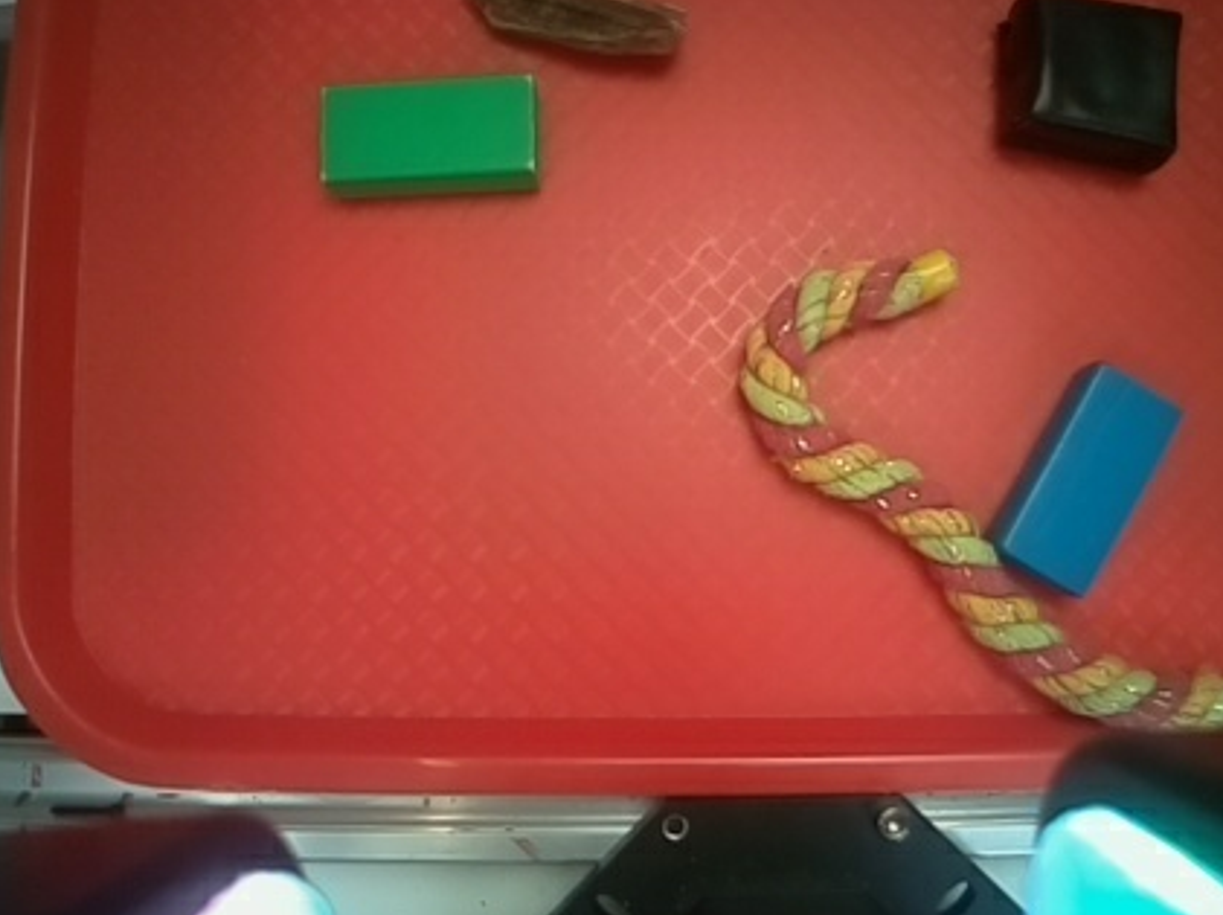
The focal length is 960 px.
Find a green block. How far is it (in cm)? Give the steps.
Location: (431, 140)
Opposite edges: (320, 138), (537, 133)
Span in pixels = sqrt((537 - 320)^2 + (138 - 133)^2) = 217 px
Physical span ≈ 6.2 cm
Depth = focal length * physical span / span in pixels = 960 * 6.2 / 217 = 27.4 cm
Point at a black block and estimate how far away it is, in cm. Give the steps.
Location: (1093, 79)
Opposite edges: (1000, 66), (1177, 96)
Span in pixels = sqrt((1177 - 1000)^2 + (96 - 66)^2) = 180 px
Physical span ≈ 4.9 cm
Depth = focal length * physical span / span in pixels = 960 * 4.9 / 180 = 26.1 cm
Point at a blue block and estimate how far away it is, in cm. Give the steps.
Location: (1093, 477)
Opposite edges: (1031, 576), (1140, 384)
Span in pixels = sqrt((1140 - 1031)^2 + (576 - 384)^2) = 221 px
Physical span ≈ 6.1 cm
Depth = focal length * physical span / span in pixels = 960 * 6.1 / 221 = 26.5 cm
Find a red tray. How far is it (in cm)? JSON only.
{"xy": [85, 515], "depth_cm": 26.5}
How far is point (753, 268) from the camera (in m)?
0.274
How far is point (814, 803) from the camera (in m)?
0.250
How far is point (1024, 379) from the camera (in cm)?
27.3
